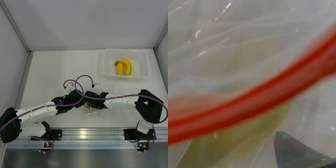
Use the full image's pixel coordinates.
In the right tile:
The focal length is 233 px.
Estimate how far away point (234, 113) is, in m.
0.162
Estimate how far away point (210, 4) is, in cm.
14.4
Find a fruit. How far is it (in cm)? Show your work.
Position in the image: (227, 138)
Opposite edges: (228, 128), (239, 158)
Size in pixels = √((239 - 228)² + (158 - 128)²) = 32 px
Actual size ≈ 2.4 cm
Depth = focal length · actual size / size in pixels = 233 · 2.4 / 32 = 17.5 cm
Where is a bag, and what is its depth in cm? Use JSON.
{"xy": [227, 37], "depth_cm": 14.9}
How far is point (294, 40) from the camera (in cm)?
15.0
